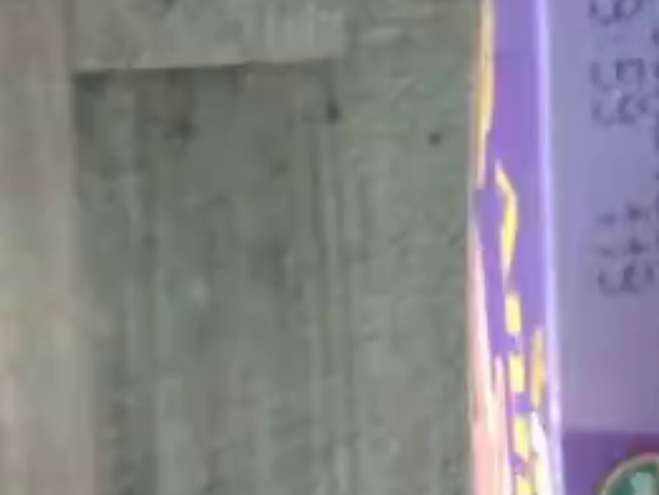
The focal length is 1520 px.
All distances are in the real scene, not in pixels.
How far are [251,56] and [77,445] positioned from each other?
0.13 m

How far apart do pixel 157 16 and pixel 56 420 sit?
0.424 ft

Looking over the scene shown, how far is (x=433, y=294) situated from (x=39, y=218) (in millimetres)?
124

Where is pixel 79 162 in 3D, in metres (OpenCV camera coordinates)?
(-0.077, -0.026, 0.475)

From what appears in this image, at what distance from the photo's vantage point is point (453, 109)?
18.42 inches

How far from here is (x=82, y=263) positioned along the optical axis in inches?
18.83

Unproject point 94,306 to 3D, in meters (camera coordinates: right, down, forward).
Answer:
(-0.073, 0.018, 0.479)

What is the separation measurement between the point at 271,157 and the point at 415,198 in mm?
46

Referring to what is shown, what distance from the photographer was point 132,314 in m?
0.48

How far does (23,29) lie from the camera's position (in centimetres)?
47.2

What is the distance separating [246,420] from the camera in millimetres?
480

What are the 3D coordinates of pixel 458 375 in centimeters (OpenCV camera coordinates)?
(4.0, 4.0, 47.5)

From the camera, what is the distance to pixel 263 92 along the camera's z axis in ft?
1.54

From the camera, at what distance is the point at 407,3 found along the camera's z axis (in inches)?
18.29

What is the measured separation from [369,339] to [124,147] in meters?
0.10

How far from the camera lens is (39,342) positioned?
0.48m

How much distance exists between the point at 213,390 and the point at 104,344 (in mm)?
37

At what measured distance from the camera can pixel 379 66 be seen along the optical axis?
46.7 centimetres
